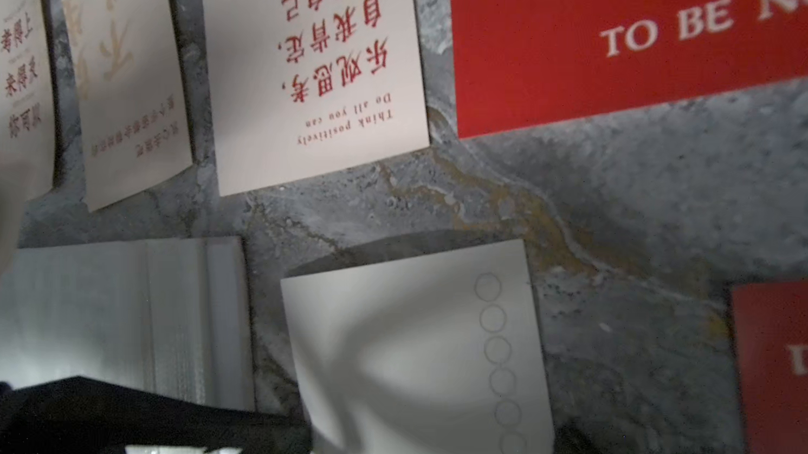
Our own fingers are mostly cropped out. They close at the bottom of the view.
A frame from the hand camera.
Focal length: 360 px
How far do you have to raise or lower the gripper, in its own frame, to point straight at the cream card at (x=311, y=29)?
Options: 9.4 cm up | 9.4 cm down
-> 9.4 cm up
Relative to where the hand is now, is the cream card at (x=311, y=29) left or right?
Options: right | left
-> left
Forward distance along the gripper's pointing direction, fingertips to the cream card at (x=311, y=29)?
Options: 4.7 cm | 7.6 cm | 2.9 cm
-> 7.6 cm
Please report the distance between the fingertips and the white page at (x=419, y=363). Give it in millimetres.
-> 23 mm
